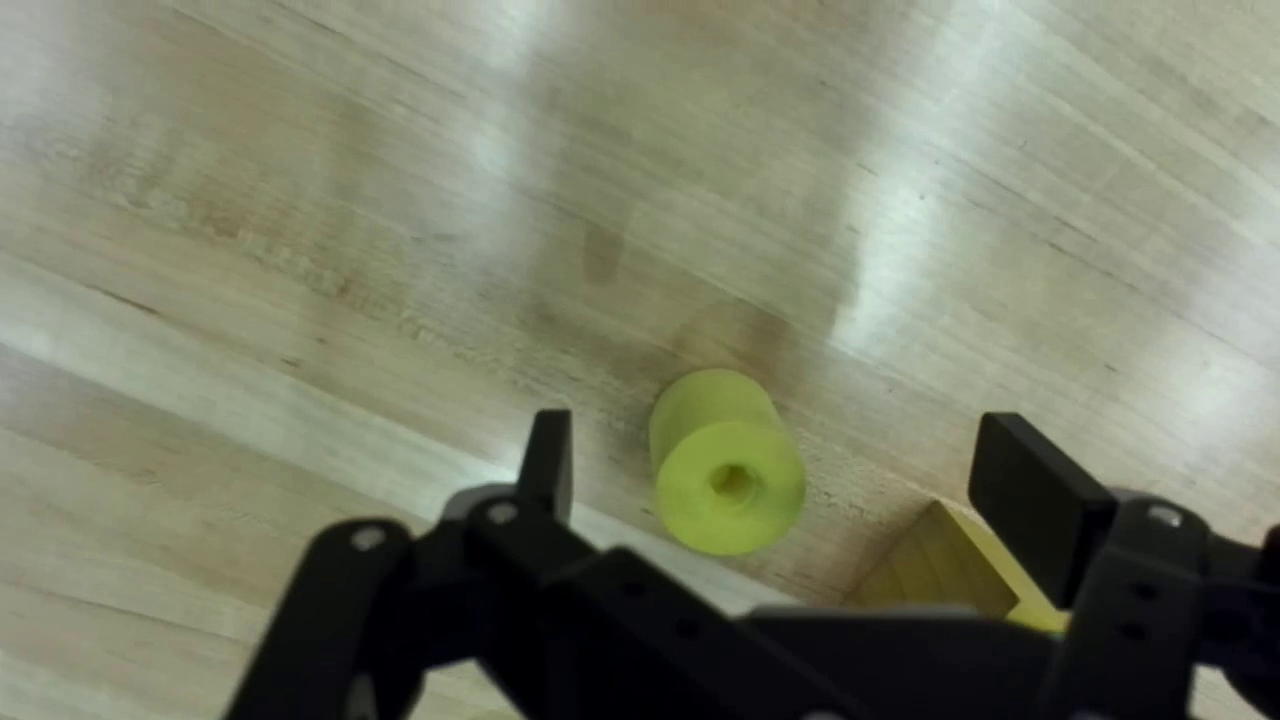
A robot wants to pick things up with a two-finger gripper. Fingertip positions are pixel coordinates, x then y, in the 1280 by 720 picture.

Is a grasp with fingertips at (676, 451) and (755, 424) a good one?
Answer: No

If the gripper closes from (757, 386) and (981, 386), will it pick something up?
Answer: No

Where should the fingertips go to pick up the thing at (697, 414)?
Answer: [[615, 467], [817, 408]]

